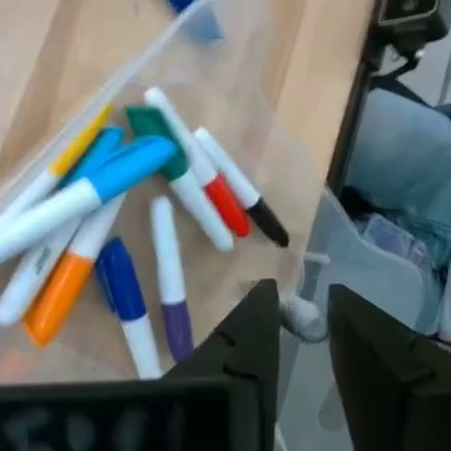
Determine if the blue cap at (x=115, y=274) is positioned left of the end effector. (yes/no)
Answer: yes
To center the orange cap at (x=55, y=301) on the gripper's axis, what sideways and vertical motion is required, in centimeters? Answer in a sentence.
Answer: Jog 9.4 centimetres to the left and 2.4 centimetres down.
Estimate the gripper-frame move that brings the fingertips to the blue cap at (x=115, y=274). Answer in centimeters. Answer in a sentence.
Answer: In the end effector's frame, the offset from the fingertips to the blue cap at (x=115, y=274) is 7.8 centimetres to the left, 2.3 centimetres down and 6.1 centimetres forward.
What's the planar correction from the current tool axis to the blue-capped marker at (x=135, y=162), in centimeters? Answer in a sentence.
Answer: Correction is 6.5 centimetres to the left and 2.5 centimetres up.
